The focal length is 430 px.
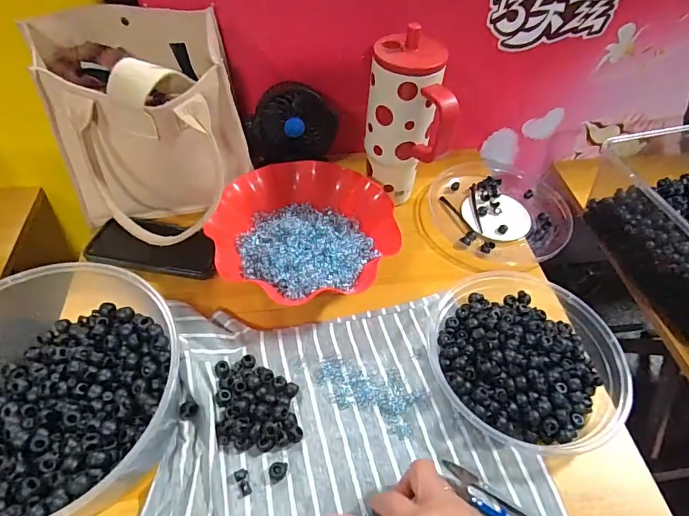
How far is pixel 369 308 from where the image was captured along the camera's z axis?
51.9 centimetres

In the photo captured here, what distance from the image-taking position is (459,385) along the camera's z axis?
0.431 m

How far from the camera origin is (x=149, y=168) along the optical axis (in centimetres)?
49.3

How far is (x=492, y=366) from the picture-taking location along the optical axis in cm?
44.3

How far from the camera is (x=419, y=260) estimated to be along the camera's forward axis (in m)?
0.582

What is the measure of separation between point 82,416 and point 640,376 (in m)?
1.228

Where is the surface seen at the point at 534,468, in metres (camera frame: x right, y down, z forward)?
(0.181, 0.200, 0.413)

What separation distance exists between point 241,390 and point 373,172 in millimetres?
337

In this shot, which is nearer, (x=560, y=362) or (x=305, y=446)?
(x=305, y=446)

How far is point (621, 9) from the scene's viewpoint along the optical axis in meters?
0.600

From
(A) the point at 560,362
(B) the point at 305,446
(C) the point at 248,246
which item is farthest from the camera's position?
(C) the point at 248,246

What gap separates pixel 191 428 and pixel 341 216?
314 mm

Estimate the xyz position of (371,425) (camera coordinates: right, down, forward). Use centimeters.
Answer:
(2.6, 16.7, 43.3)

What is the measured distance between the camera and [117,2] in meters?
0.528

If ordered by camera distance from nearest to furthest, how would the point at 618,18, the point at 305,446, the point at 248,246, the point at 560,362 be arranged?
the point at 305,446
the point at 560,362
the point at 248,246
the point at 618,18

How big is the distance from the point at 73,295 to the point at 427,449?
433 millimetres

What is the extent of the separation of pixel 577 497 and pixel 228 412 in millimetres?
344

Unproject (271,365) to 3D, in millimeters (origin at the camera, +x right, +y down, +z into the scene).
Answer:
(-79, 116, 467)

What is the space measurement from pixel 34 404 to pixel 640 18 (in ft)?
2.876

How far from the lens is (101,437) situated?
36.0cm

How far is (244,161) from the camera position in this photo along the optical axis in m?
0.566

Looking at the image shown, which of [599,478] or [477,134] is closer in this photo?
[599,478]
